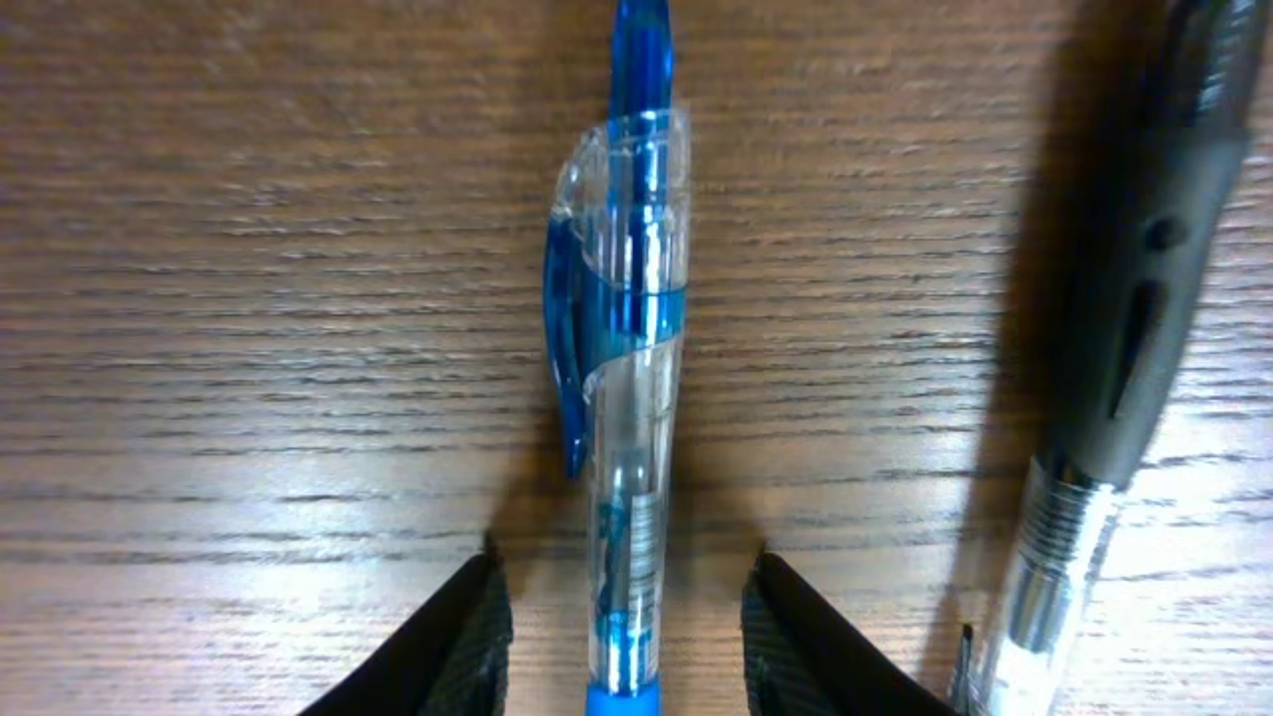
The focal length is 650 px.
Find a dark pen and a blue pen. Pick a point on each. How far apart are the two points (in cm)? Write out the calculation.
Dark pen: pixel (1174, 172), depth ~ 6.3 cm
Blue pen: pixel (617, 257), depth ~ 6.8 cm
Gap across the image ~ 5.5 cm
Depth gap = 6.8 - 6.3 = 0.5 cm
Distance = sqrt(gap across the image**2 + depth gap**2) = sqrt(5.5**2 + 0.5**2) = 5.5 cm
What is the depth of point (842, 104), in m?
0.069
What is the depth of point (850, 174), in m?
0.072
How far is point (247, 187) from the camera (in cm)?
7.3
